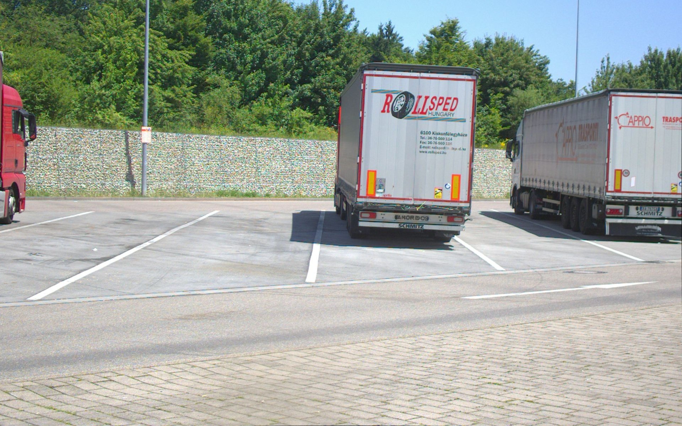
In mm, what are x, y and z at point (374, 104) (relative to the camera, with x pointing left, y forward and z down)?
(-838, 28843, -2453)

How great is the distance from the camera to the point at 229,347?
36.0ft

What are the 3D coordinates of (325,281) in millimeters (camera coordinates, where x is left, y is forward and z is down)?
(201, 19203, 1144)

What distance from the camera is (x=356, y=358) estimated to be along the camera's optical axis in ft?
31.6

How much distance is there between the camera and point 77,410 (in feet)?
24.2

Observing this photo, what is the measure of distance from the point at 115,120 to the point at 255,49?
923 cm

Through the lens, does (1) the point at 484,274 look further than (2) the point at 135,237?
No

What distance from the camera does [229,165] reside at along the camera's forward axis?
5164 cm

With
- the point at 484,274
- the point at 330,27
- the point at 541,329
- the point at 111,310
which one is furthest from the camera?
the point at 330,27

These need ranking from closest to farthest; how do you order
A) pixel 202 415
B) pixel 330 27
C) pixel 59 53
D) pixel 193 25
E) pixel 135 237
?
pixel 202 415
pixel 135 237
pixel 59 53
pixel 193 25
pixel 330 27

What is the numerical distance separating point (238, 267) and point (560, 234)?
14826 millimetres

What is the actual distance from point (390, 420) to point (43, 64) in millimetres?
44984

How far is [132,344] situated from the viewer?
1113cm

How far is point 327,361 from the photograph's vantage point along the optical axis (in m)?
9.43

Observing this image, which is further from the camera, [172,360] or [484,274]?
[484,274]

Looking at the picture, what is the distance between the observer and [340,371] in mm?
9131

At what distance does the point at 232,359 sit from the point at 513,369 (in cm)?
216

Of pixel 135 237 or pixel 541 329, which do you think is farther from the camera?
pixel 135 237

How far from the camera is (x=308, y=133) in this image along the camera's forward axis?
57.6 m

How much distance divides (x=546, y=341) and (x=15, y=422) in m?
5.51

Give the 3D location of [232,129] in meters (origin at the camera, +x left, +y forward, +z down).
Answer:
(4.68, 53.50, -3.47)

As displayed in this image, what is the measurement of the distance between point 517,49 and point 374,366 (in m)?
65.0

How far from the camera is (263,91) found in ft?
186
